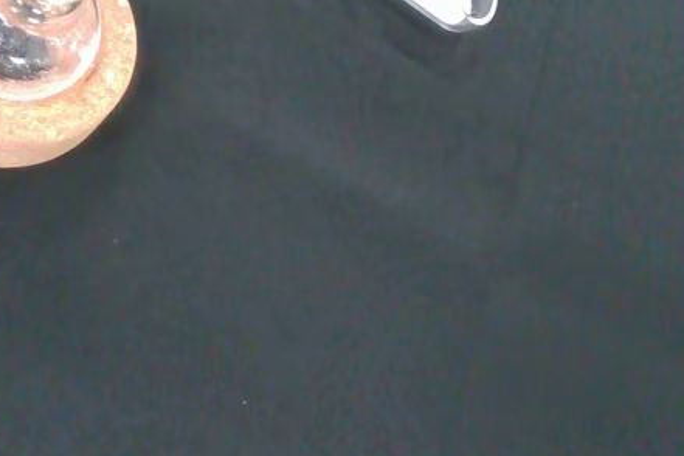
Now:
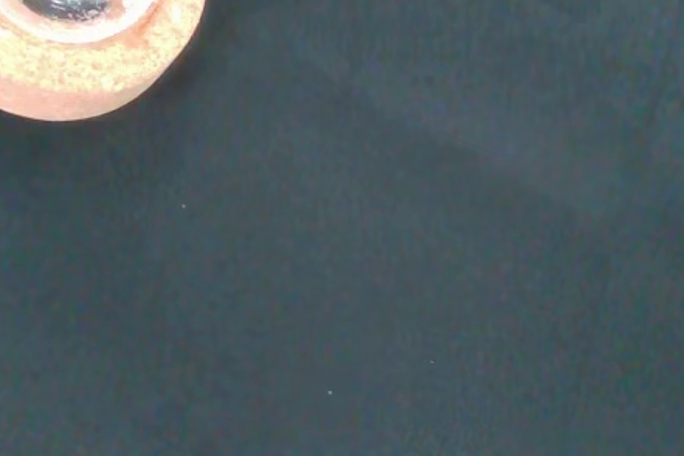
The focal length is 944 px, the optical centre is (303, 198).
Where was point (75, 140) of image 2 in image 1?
[20, 184]
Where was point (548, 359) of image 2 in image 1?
[433, 373]
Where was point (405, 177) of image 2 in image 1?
[308, 216]
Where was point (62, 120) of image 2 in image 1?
[10, 166]
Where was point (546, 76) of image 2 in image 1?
[429, 131]
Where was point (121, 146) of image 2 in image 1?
[61, 189]
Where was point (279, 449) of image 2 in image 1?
[199, 452]
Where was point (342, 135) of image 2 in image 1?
[253, 180]
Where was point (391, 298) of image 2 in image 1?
[297, 321]
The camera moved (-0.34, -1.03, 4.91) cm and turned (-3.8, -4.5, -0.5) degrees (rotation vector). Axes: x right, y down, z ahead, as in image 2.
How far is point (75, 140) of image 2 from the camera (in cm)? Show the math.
In image 1: (20, 184)
Lens distortion: small
Without the rotation = (20, 184) rotated by (3.8, 4.5, 0.5) degrees = (99, 120)
Shift in x = 99 − 75 = 24 px
Pixels from centre = 99 − 303 = -204 px
Depth = (focal length × move right − pixels from centre × move ahead) / shift = (944 × (-0.34) − (-204) × 4.91) / 24 = (-320.96 − (-1001.64)) / 24 = 680.68 / 24 = 28.4 cm
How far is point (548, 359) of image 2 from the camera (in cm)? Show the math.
In image 1: (433, 373)
Lens distortion: small
Without the rotation = (433, 373) rotated by (3.8, 4.5, 0.5) degrees = (507, 312)
Shift in y = 312 − 359 = -47 px
Pixels from centre = 312 − 198 = 114 px
Depth = (focal length × move down − pixels from centre × move ahead) / shift = (944 × (-1.03) − 114 × 4.91) / (-47) = (-972.32 − 559.74) / (-47) = -1532.06 / (-47) = 32.6 cm
